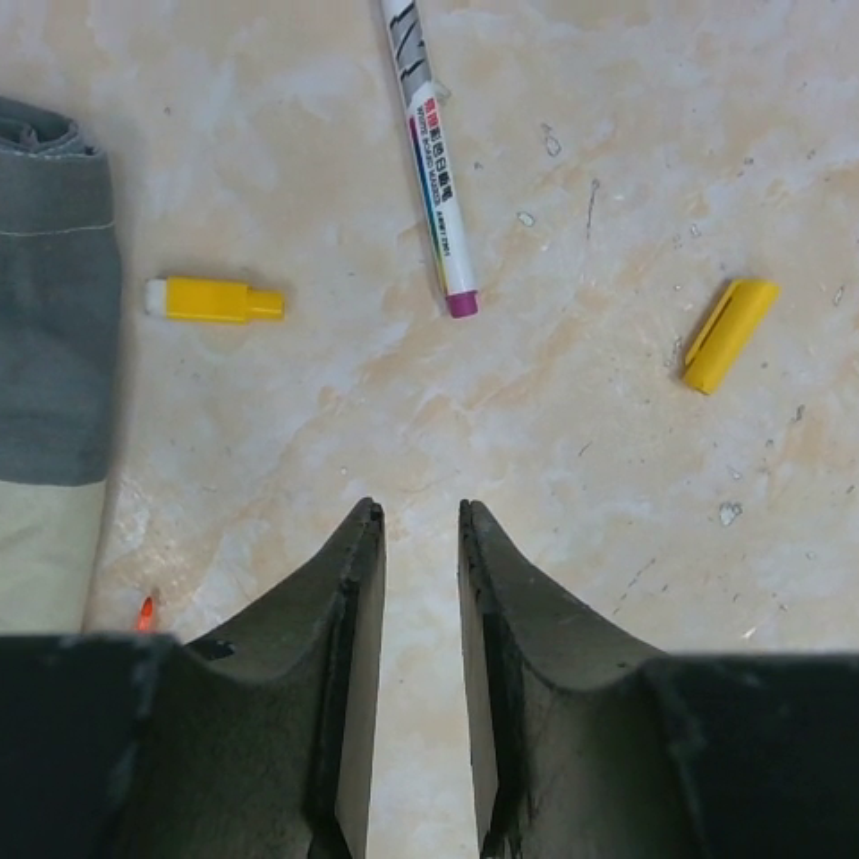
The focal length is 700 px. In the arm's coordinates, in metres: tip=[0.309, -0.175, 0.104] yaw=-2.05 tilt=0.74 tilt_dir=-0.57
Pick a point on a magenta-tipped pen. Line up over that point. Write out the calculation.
Magenta-tipped pen: at (432, 161)
Spot straight below the gripper: (406, 451)
Error right in the picture: about 0.009 m
Error up in the picture: about 0.091 m
Picture right, in the arm's axes = (cos(yaw), sin(yaw)) = (cos(-2.05), sin(-2.05)) = (-0.461, -0.887)
Picture up, in the arm's axes = (-sin(yaw), cos(yaw)) = (0.887, -0.461)
Move = error right * picture right + error up * picture up = 0.009 * (-0.461, -0.887) + 0.091 * (0.887, -0.461) = (0.077, -0.050) m
Target = tip + move = (0.309, -0.175) + (0.077, -0.050) = (0.386, -0.225) m
Distance to move = sqrt(0.077^2 + (-0.050)^2) = 0.092 m
Lined up already (within 0.02 m)? 0.092 >= 0.02, so no
